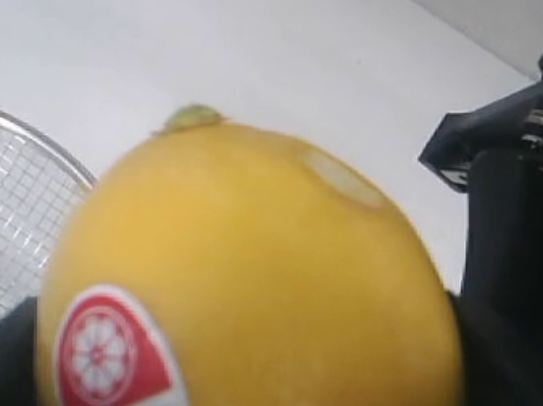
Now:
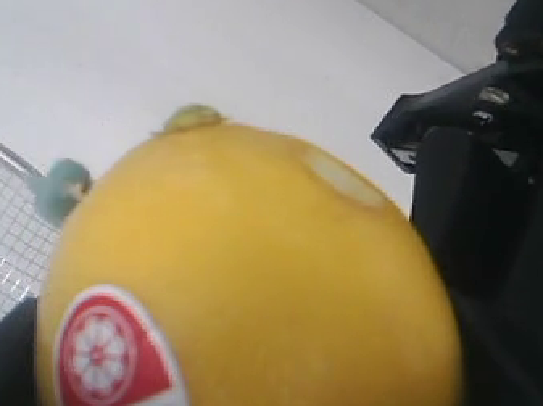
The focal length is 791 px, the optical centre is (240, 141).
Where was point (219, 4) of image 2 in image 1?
out of view
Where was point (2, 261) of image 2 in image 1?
[39, 246]
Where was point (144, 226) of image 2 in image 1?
moved
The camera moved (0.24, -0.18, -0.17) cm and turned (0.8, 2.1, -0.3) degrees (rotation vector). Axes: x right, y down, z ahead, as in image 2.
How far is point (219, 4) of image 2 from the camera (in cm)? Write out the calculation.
Same point in image 1: out of view, so can't triangulate
Depth by eye: about 61.5 cm
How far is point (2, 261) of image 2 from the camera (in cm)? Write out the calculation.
Same point in image 1: (39, 246)
Lens distortion: small
Without the rotation = (39, 246) rotated by (-0.8, -2.1, 0.3) degrees = (7, 257)
Shift in x = 7 - 2 = 5 px, too small to triangulate
Depth by eye: about 36.0 cm
